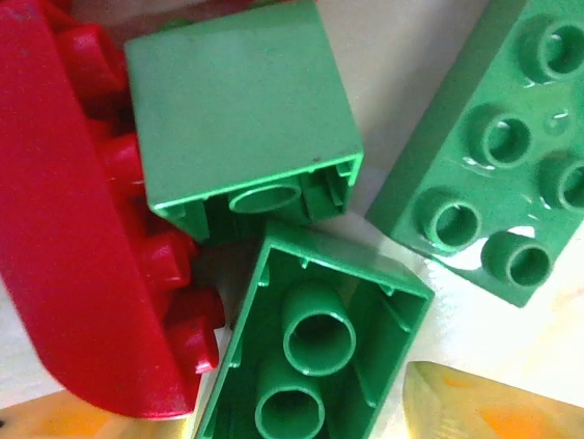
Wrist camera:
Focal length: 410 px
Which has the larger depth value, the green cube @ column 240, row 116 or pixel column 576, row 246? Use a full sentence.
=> Between the green cube @ column 240, row 116 and pixel column 576, row 246, the one lying at greater depth is pixel column 576, row 246.
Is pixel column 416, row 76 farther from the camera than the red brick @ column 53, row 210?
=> Yep.
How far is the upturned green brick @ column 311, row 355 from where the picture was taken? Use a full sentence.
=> The picture puts the upturned green brick @ column 311, row 355 at a depth of 7.7 cm.
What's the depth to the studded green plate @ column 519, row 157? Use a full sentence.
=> The camera is separated from the studded green plate @ column 519, row 157 by 6.8 cm.
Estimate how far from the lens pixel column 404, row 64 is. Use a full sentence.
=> The z-distance from the camera to pixel column 404, row 64 is 8.6 cm.
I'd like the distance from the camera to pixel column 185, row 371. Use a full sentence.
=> Pixel column 185, row 371 has a depth from the camera of 6.5 cm.
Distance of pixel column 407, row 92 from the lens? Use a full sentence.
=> The camera's distance to pixel column 407, row 92 comes out to 8.7 cm.
